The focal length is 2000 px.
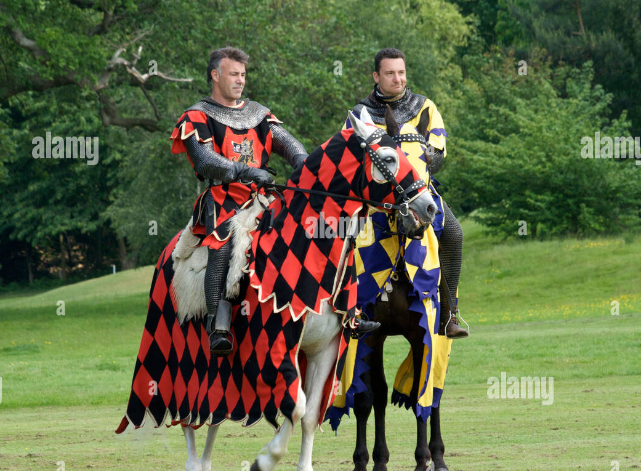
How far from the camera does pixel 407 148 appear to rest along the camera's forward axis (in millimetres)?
16034

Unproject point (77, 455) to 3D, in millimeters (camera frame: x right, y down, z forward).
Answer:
(-2386, 2168, 19672)

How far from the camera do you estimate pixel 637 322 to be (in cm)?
4673

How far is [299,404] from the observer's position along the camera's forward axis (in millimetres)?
14208

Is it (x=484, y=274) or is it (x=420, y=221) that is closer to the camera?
(x=420, y=221)

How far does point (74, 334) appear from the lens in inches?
2242

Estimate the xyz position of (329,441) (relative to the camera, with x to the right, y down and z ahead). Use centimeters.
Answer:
(9, 221, 2145)

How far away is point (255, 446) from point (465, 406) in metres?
6.62

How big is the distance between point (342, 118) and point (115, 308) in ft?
41.3

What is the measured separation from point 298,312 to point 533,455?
396 cm

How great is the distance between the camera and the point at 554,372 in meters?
34.5

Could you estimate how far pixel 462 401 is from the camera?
92.9 ft

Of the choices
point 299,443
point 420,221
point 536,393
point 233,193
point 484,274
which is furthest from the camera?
point 484,274

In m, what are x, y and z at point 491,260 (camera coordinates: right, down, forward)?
(6.59, 0.98, 77.25)

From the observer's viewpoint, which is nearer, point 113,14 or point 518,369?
point 518,369

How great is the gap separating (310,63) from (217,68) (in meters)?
49.2

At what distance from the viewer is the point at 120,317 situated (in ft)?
213

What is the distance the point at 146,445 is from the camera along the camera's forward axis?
65.4 ft

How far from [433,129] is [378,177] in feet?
10.6

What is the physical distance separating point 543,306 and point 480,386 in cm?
3038

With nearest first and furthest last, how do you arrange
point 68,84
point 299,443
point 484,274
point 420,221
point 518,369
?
point 420,221, point 299,443, point 518,369, point 68,84, point 484,274

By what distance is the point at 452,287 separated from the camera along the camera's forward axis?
1749 centimetres

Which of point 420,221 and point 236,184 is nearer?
point 420,221
